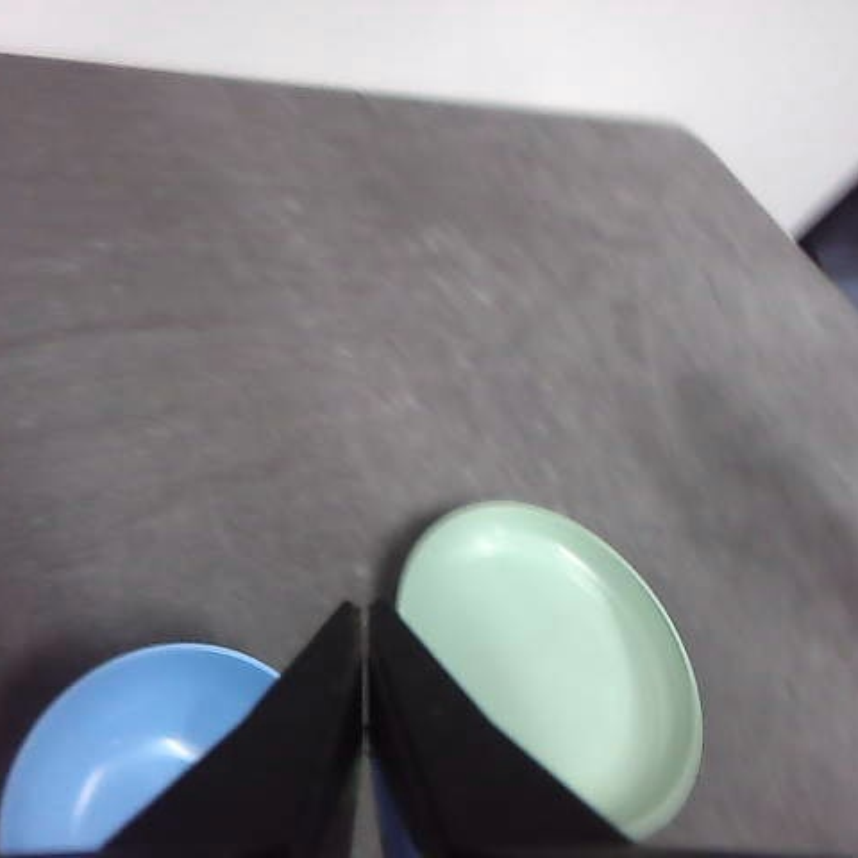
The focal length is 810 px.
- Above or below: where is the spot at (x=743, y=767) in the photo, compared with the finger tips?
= Below
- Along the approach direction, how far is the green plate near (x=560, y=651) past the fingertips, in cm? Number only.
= 31.6
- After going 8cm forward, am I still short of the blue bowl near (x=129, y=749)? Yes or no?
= Yes
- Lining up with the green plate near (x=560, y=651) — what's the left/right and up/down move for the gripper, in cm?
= 11.9 right, then 23.2 down
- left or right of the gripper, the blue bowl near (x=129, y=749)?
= left
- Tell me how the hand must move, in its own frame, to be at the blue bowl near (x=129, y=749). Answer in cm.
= 10.7 left, then 19.1 down, then 18.7 forward
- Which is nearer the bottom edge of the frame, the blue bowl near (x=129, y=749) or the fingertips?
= The blue bowl near (x=129, y=749)
